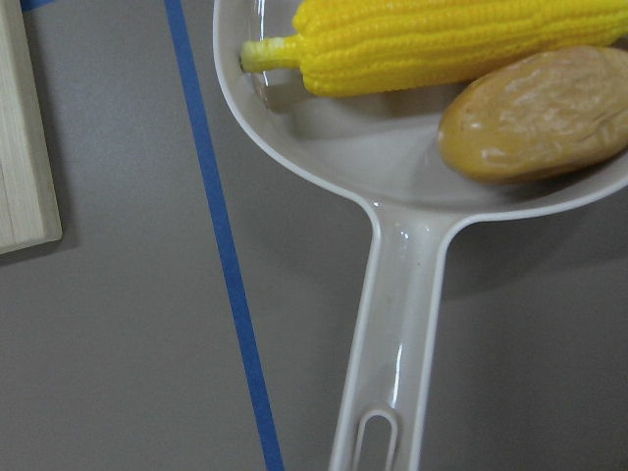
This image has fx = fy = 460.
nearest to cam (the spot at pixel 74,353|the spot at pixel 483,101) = The spot at pixel 483,101
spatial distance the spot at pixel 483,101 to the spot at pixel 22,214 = 0.259 m
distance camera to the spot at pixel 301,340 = 0.258 m
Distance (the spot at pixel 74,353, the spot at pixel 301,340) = 0.141 m
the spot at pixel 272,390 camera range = 0.260 m
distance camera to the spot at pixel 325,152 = 0.253 m
